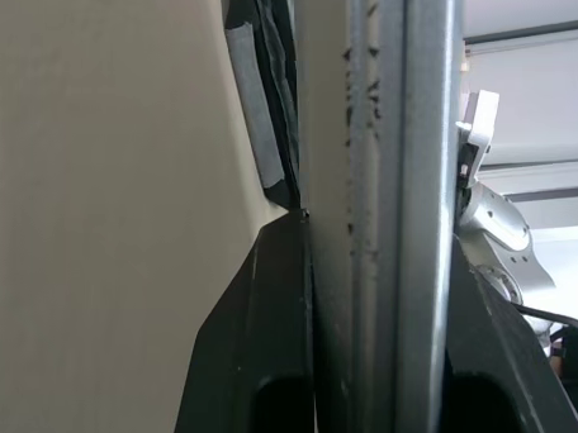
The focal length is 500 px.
Which one's further back, the point at (5,52) or the point at (123,236)? The point at (123,236)
If you measured from the camera, would the point at (541,369) or the point at (79,385) be closer? The point at (541,369)
How far into the scene is the point at (227,303), counting from the camera? 7.0 cm
For the log: distance between the point at (123,236) and the point at (541,369)? 8.8 cm
Let me check the distance from the point at (5,52) to the point at (227,303). 6.2 cm
The point at (297,293) is how far from the camera? 6.7 cm
Depth estimate for the point at (86,379), please. 10.0 cm
